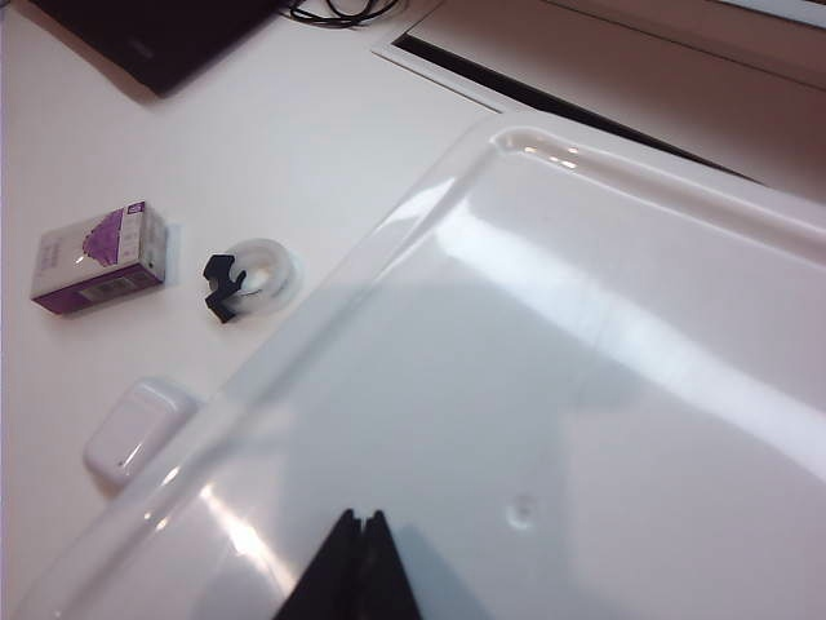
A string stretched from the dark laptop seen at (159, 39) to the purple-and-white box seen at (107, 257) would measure 24.1 centimeters.
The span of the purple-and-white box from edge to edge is 5.6 centimeters.
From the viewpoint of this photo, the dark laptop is 50.2 centimeters away.
